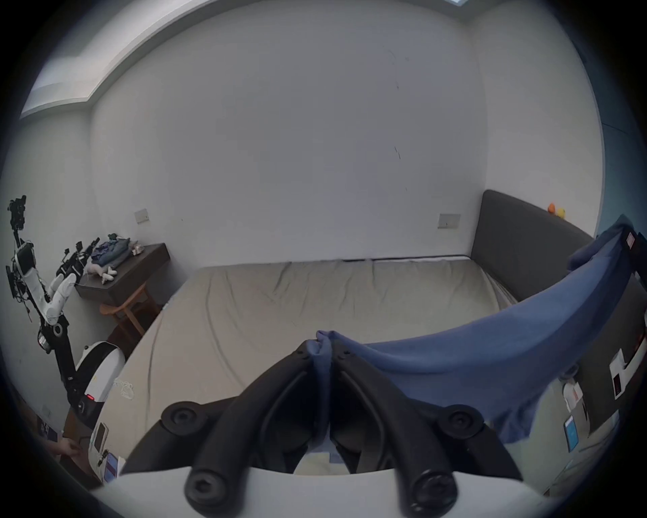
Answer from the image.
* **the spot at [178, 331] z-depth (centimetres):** 70
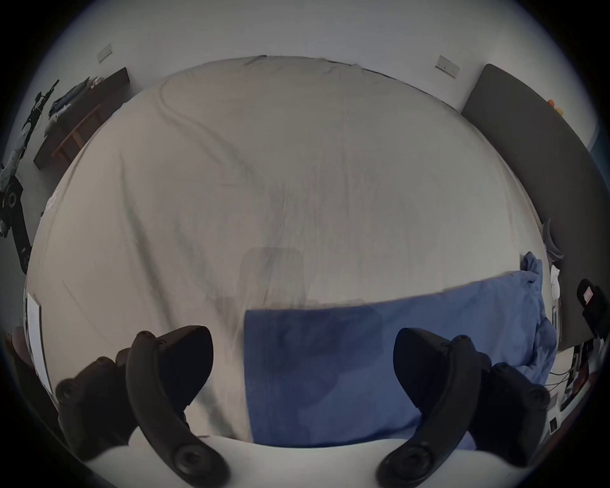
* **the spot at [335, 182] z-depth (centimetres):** 20
